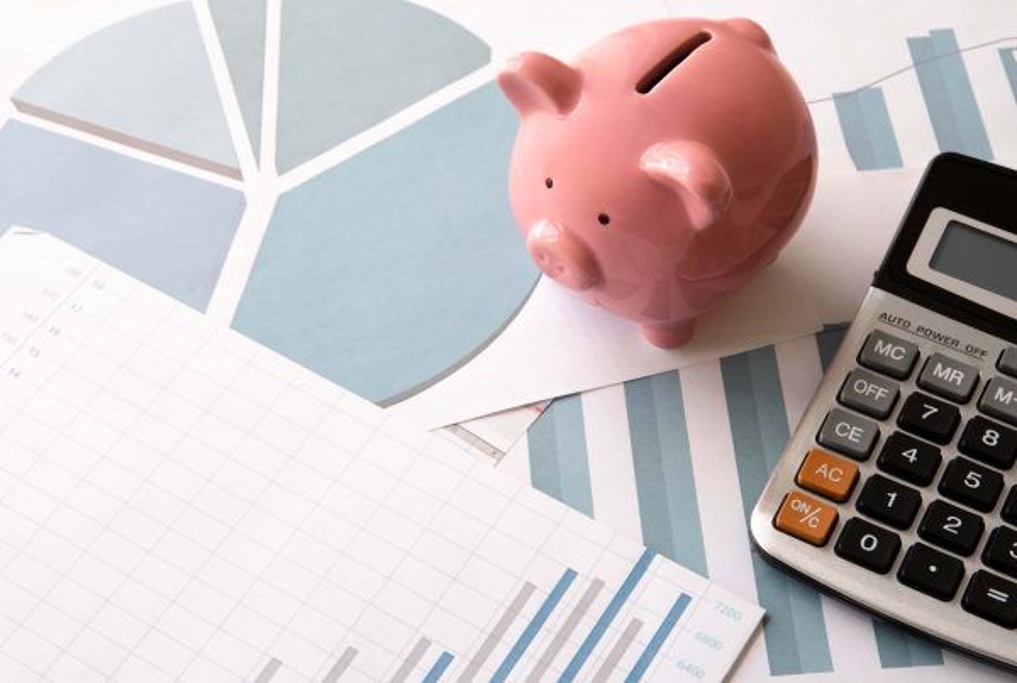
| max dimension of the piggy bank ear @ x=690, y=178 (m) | 0.03 |
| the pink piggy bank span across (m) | 0.09 |
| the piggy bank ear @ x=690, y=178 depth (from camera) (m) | 0.52 |
